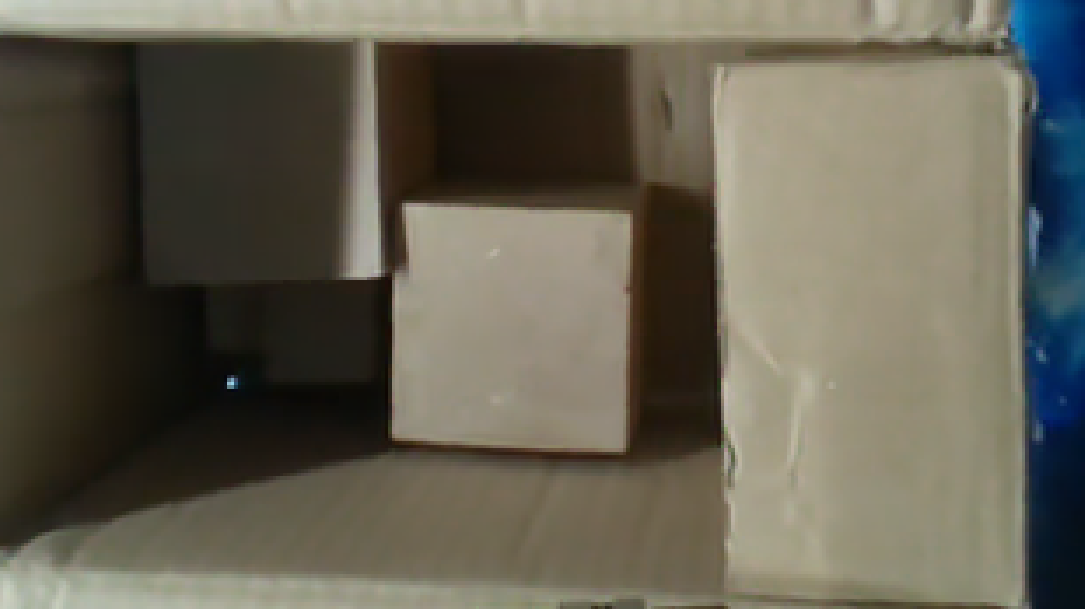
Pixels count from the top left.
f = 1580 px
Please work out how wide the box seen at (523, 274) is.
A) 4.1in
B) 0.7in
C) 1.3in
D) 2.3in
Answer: D
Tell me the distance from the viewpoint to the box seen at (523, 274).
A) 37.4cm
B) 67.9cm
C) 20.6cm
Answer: A
